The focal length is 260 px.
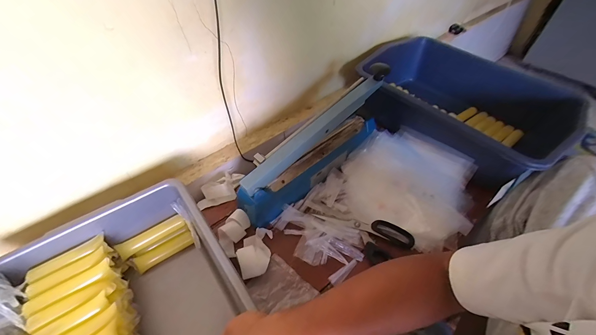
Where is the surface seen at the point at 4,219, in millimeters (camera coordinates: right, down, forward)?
(-472, 84, 422)

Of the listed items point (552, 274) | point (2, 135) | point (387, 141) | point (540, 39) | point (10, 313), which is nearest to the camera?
point (552, 274)

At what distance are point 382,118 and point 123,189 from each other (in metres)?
0.653

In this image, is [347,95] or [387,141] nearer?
[347,95]

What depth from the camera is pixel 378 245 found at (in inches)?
20.87

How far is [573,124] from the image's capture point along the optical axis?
69.7cm

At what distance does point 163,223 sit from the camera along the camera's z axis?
495 millimetres

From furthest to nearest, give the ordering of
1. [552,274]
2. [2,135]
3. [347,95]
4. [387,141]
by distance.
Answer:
[387,141] → [347,95] → [2,135] → [552,274]

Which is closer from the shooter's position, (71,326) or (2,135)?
(71,326)

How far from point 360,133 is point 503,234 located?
1.221ft

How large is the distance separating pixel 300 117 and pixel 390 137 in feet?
0.801

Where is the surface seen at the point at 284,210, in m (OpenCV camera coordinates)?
(-0.027, 0.090, 0.545)

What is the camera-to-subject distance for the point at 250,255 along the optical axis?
46.7 cm

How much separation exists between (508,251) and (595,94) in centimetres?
205.4

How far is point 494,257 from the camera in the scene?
29.6cm

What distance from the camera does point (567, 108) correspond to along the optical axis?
671mm

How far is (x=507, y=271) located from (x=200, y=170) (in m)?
0.548

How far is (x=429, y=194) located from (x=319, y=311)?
17.10 inches

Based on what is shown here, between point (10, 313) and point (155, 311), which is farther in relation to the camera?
point (155, 311)

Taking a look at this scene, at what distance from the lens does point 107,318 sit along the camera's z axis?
362 millimetres

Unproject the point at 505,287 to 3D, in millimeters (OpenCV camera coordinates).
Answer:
(215, 124, 271)

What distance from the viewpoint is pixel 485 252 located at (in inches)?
12.21

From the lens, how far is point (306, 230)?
53.2cm
